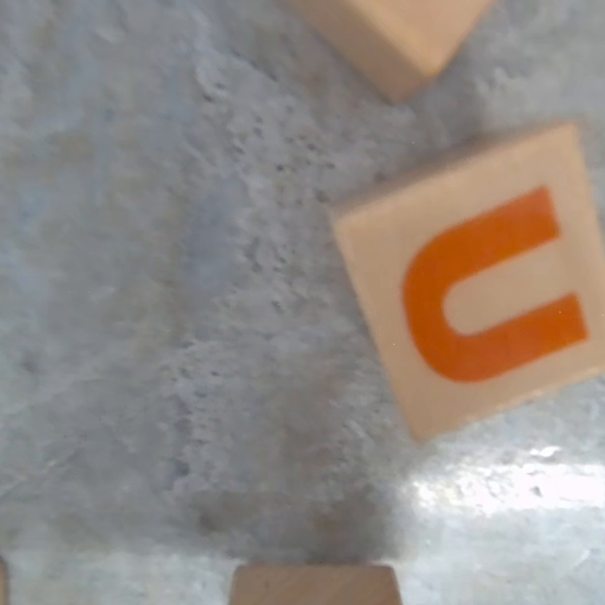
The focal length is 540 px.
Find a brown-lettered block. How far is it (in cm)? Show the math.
Position in the image: (475, 245)
Endpoints: (367, 323), (601, 235)
Size in pixels = √((601 - 367)² + (323 - 235)²) = 250 px
Real size ≈ 2.9 cm
Depth = focal length × real size / size in pixels = 540 × 2.9 / 250 = 6.3 cm
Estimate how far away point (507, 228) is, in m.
0.063
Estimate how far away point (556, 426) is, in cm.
10.2
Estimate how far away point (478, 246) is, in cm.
6.3
